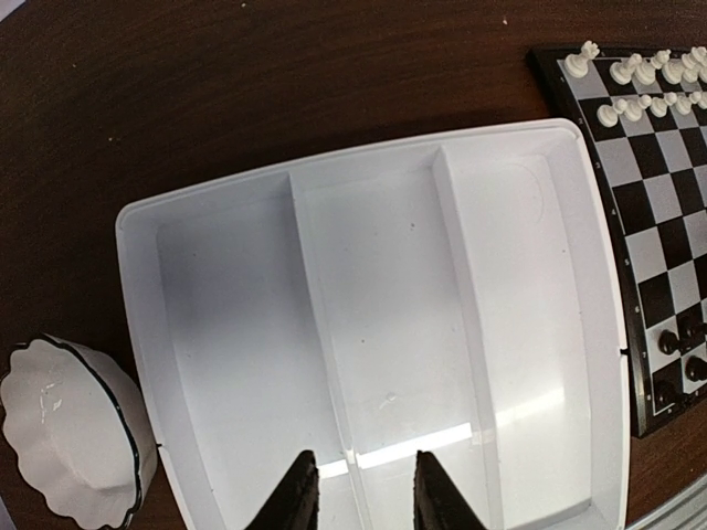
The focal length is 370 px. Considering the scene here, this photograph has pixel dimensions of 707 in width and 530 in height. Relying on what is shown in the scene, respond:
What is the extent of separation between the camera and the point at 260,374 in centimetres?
20.9

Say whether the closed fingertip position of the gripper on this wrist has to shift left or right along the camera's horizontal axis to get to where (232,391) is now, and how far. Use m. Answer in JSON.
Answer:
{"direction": "left", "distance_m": 0.080}

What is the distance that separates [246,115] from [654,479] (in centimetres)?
41.1

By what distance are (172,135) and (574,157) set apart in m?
0.26

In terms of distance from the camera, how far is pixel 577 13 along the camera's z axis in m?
0.22

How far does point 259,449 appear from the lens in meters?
0.21

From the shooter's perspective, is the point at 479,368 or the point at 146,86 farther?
the point at 146,86

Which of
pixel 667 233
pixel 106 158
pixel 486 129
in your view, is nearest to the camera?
pixel 486 129

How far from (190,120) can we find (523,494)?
337 mm

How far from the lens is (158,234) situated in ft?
0.70

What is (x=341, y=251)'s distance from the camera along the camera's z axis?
0.695 feet

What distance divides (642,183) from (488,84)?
0.13m

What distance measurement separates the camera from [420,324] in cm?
21.0

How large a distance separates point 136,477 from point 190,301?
11.3 cm

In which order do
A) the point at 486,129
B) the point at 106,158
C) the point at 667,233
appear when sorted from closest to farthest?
the point at 486,129 < the point at 667,233 < the point at 106,158

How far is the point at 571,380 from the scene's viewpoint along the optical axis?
20.7cm

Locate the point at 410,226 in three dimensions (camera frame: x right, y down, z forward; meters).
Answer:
(0.027, -0.028, 0.212)

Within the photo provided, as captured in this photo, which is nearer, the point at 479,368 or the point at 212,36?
the point at 479,368

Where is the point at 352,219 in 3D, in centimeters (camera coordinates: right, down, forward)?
(-0.6, -3.3, 21.3)

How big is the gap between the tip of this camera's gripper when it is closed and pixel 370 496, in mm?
140

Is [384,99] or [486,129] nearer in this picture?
[486,129]

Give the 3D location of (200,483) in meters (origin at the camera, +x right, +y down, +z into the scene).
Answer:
(-0.103, 0.131, 0.195)

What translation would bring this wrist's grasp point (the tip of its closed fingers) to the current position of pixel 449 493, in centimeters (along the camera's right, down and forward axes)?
(1.8, -0.6, -2.3)

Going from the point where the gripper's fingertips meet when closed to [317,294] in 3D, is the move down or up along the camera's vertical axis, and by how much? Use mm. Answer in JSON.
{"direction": "up", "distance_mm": 42}

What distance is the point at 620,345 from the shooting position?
170 mm

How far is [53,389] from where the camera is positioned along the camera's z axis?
0.676 feet
